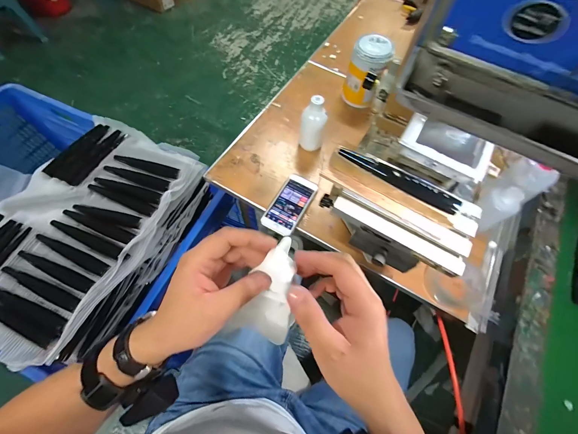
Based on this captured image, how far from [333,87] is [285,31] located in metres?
1.679

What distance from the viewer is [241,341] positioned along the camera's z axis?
0.517 metres

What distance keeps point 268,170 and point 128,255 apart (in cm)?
36.7

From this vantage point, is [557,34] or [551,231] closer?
[557,34]

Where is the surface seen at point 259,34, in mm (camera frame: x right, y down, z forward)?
(-233, -1423, 2053)

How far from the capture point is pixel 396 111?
1.946ft

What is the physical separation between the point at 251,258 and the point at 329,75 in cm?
77.8

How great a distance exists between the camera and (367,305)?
0.752 ft

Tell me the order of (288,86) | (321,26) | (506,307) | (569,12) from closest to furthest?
(569,12) < (506,307) < (288,86) < (321,26)

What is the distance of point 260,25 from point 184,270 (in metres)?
2.496

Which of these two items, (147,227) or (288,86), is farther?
(288,86)

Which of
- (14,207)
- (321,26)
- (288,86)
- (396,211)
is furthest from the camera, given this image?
(321,26)

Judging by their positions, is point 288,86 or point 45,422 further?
point 288,86

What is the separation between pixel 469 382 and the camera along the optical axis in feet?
1.885

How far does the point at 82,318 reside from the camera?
1.549 feet

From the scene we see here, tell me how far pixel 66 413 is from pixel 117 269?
11.26 inches

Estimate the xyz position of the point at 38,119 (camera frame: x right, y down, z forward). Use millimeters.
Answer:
(-911, -355, 955)

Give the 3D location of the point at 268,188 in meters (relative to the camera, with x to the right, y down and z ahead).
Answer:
(-0.049, -0.069, 0.641)

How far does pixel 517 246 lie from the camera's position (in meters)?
0.567

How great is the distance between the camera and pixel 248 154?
0.691 m

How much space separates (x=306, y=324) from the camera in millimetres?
231

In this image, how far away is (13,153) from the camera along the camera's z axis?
0.922 meters

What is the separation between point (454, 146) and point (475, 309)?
1.227ft
